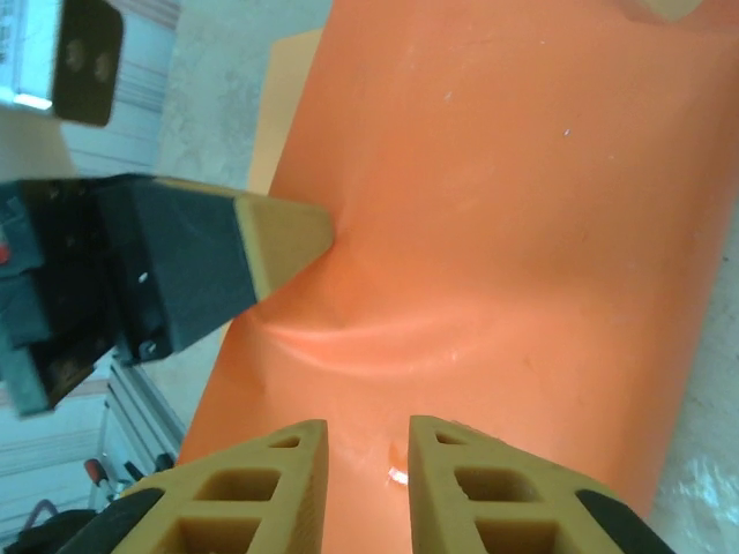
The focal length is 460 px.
- Report the depth value at pixel 50,177.
- 5.7in
- what's the real distance pixel 449,394 to pixel 50,177
- 5.8in
- Tell me how far into the scene pixel 732,324 sits, measured from the camera.
- 6.6in
